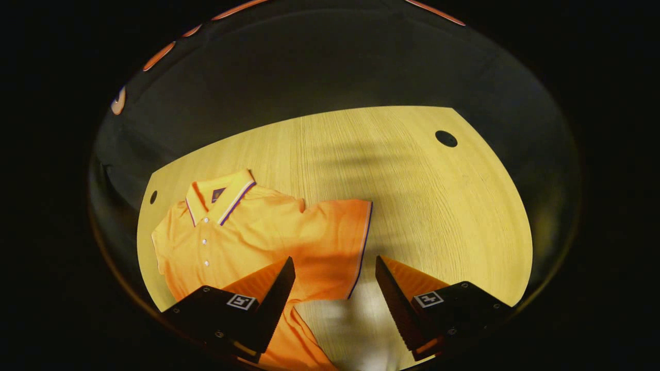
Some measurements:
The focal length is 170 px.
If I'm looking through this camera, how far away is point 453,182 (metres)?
0.202
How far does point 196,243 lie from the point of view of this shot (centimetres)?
18.7
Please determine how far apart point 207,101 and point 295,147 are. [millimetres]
251
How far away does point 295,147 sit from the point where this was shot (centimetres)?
28.3
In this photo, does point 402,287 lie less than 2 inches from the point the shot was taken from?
No.
